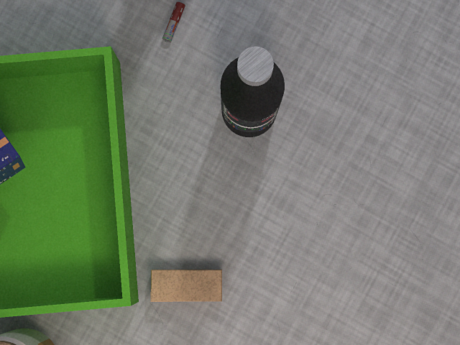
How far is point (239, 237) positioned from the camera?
3.102 ft

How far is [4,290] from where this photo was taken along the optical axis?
93.7 centimetres

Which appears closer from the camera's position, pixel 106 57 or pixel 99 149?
pixel 106 57

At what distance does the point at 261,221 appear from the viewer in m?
0.947

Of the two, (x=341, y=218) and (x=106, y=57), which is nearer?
(x=106, y=57)

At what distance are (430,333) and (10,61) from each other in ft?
1.704

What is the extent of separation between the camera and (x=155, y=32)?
38.04 inches

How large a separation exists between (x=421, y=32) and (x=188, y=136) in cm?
28.0

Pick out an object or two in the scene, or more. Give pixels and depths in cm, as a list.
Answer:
- box (186, 285): 91.9 cm

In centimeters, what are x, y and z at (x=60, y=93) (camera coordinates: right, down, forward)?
(-18.4, -8.6, 95.7)

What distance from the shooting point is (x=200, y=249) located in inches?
37.18

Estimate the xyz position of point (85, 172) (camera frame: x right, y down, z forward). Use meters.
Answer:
(-0.155, 0.000, 0.949)

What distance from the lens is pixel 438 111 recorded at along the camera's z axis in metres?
0.959

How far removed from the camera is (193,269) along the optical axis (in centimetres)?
92.1

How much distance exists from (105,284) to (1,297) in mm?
111

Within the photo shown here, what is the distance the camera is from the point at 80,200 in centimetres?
94.6

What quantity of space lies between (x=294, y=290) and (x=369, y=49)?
0.274 meters
